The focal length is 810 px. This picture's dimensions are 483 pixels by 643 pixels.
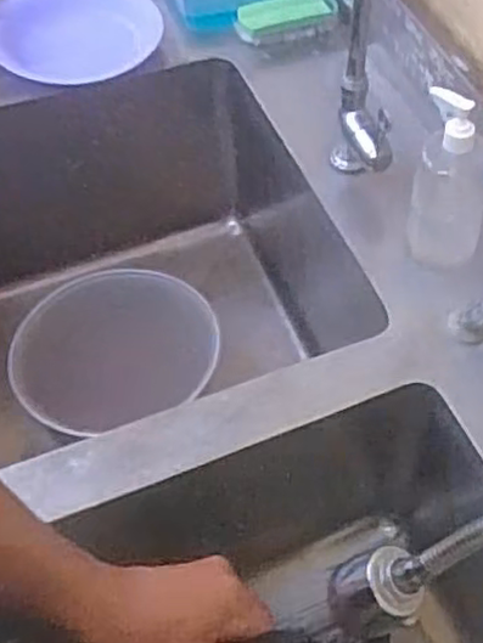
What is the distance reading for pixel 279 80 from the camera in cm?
103.3

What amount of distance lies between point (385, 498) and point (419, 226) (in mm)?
279

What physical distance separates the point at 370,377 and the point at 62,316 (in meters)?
0.419

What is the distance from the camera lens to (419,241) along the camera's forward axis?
791 mm

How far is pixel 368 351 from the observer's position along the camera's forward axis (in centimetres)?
73.4

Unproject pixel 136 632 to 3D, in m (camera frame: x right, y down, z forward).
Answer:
(-0.059, 0.187, 0.504)

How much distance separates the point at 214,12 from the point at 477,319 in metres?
0.571

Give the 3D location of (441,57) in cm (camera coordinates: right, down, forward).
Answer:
(21.1, -27.8, 81.9)

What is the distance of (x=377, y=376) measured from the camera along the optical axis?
0.721 m

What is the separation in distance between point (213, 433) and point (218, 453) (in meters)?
0.018

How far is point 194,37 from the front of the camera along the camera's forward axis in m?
1.059

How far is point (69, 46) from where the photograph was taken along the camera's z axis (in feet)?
3.434

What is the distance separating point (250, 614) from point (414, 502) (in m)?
0.330

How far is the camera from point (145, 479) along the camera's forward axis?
2.242 ft

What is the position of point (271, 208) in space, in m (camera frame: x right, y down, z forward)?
(0.053, -0.177, 1.250)

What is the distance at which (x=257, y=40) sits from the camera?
3.401 feet

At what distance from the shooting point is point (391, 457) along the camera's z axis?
784mm
